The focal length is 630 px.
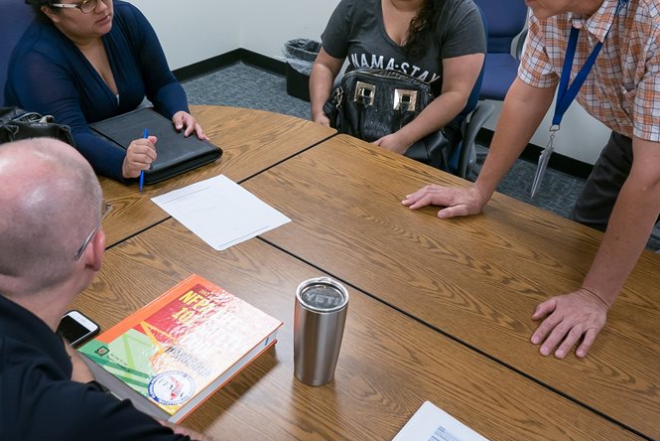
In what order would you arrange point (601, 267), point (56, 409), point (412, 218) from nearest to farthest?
point (56, 409)
point (601, 267)
point (412, 218)

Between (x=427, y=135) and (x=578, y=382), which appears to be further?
(x=427, y=135)

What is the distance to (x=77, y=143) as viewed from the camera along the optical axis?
1609 millimetres

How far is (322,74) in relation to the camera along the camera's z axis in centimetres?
230

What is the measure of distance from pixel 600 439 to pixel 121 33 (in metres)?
1.69

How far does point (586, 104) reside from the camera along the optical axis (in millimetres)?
1524

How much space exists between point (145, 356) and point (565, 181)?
8.96 feet

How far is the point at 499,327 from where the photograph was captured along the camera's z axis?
1215 mm

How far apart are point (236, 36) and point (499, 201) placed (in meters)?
3.14

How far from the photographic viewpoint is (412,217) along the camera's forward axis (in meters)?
1.52

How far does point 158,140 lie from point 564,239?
105cm

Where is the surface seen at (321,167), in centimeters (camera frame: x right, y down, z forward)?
(-3, -14, 170)

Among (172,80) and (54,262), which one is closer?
(54,262)

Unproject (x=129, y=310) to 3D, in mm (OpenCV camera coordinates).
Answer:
(-370, 165, 1159)

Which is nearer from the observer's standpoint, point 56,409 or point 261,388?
point 56,409

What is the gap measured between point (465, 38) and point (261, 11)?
2.42 meters

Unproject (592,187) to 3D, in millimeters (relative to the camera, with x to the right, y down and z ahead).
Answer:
(737, -96, 1824)

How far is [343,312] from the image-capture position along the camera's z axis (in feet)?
3.24

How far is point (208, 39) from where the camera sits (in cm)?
408

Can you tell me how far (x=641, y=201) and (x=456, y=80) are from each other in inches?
38.3

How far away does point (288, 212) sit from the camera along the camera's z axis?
1499 mm

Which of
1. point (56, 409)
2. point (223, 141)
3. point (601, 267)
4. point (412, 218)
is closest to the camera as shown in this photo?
point (56, 409)

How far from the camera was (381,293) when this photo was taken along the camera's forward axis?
1273 millimetres
